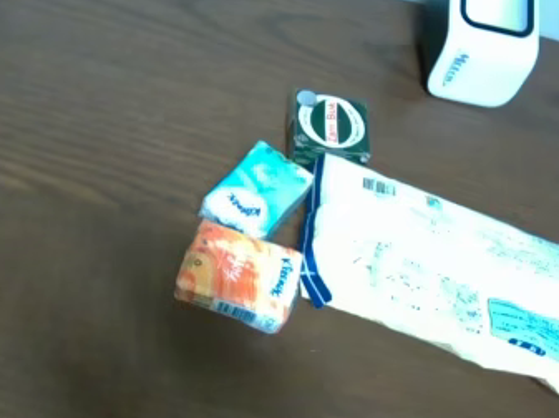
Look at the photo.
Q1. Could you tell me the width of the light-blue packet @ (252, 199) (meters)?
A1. Roughly 0.049m

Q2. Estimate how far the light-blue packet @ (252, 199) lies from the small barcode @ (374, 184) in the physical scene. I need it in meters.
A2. Roughly 0.089m

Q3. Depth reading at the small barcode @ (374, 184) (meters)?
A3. Roughly 0.383m

